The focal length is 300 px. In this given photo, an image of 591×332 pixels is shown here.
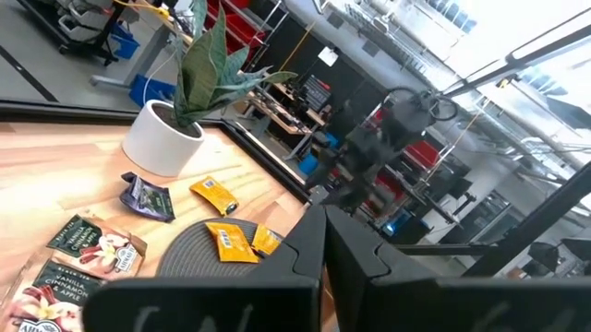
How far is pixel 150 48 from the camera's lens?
2620 mm

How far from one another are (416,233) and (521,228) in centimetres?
349.0

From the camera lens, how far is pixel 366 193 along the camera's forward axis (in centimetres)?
47.7

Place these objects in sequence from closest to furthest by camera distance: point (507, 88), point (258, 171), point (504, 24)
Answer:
point (258, 171) < point (504, 24) < point (507, 88)

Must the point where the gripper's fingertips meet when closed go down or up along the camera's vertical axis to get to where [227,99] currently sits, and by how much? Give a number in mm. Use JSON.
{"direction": "up", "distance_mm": 116}

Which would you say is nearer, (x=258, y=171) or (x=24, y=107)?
(x=24, y=107)

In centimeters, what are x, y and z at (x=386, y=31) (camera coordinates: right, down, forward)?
(131.7, -204.1, 442.5)

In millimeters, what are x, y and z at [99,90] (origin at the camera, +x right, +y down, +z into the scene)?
(-1605, -630, 2391)

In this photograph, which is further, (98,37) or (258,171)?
(98,37)

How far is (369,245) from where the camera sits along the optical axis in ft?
0.237

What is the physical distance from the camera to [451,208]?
3878 millimetres

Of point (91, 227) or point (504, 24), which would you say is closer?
point (91, 227)

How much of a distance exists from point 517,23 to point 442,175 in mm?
1969

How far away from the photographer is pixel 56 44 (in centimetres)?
252.2

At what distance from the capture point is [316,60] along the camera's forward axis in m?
4.760

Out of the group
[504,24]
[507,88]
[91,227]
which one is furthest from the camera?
[507,88]

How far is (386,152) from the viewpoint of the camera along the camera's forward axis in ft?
1.639

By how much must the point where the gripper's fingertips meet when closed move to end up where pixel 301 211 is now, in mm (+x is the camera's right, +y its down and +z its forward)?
(-2, 84, 611)

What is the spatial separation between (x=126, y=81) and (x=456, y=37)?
3.993 m

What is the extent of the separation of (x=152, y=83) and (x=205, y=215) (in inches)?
107.68

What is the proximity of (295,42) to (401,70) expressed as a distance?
1732 millimetres

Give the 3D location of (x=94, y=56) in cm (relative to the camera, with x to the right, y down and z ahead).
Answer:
(-194.7, -107.4, 283.3)

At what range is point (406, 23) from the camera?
4.200 metres

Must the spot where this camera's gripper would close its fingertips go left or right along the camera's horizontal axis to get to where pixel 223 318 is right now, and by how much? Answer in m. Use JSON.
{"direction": "left", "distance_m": 0.019}

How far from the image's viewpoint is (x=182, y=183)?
462 millimetres

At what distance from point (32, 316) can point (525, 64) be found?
395.6cm

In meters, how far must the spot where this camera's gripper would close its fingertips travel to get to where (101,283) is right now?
0.232
